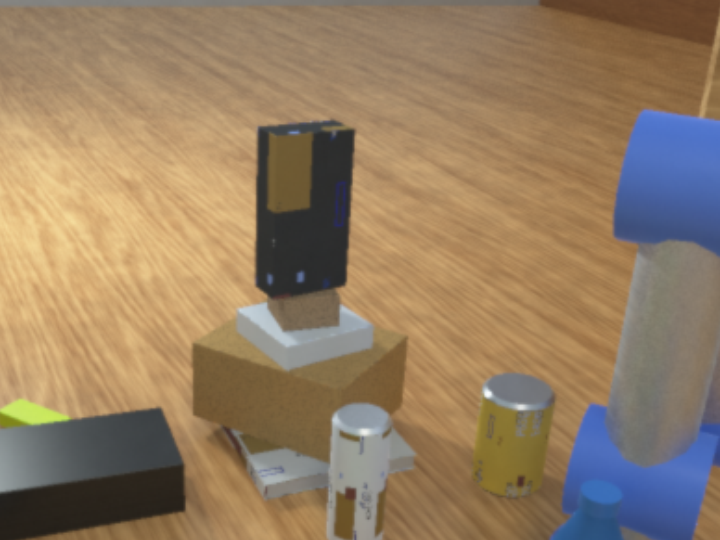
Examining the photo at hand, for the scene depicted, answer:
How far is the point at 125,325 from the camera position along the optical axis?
130.0cm

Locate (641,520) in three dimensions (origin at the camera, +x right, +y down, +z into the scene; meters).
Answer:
(0.229, 0.204, 0.777)

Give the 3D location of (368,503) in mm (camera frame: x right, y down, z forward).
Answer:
(8, 210, 861)

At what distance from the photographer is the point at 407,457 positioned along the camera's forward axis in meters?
1.014

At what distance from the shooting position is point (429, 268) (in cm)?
155.9

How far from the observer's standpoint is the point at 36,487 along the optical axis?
0.860m

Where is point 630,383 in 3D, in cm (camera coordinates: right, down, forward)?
(21.3, 9.0, 76.1)

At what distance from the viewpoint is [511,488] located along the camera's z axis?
0.972m

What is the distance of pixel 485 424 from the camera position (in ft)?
3.170

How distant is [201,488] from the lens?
0.965m

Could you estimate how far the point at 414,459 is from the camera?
1.038 m

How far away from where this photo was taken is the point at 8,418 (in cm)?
104.1
